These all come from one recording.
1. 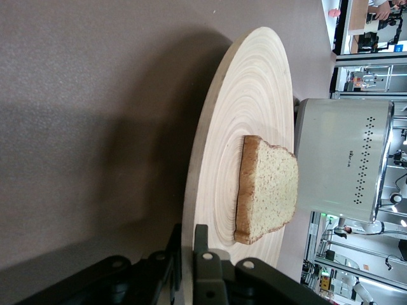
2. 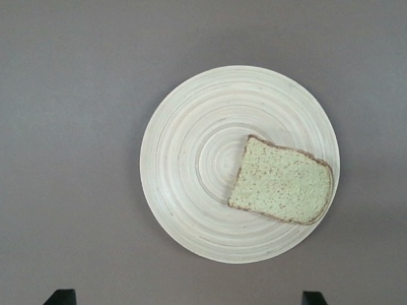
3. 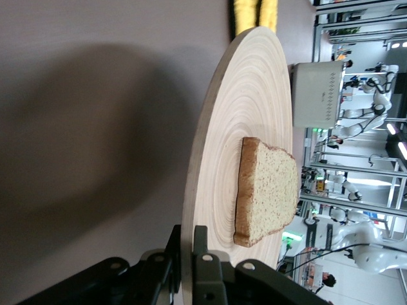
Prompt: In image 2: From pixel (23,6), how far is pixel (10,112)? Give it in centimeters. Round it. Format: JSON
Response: {"result_cm": 17}

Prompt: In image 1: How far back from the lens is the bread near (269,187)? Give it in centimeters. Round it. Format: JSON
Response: {"result_cm": 28}

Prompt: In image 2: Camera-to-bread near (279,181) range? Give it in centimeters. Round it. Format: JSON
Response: {"result_cm": 58}

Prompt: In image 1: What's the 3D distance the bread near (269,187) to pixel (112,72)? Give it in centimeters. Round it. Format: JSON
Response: {"result_cm": 21}

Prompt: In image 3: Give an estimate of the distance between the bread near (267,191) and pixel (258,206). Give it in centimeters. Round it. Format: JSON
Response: {"result_cm": 2}

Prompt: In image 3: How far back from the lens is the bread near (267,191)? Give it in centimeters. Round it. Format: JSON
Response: {"result_cm": 27}

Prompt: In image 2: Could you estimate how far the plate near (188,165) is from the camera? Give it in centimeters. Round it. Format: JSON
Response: {"result_cm": 61}

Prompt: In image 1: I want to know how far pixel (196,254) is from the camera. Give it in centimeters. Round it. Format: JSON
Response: {"result_cm": 12}

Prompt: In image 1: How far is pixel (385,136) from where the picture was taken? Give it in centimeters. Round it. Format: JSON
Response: {"result_cm": 43}

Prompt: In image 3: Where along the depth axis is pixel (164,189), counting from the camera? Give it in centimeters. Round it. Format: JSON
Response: {"result_cm": 29}

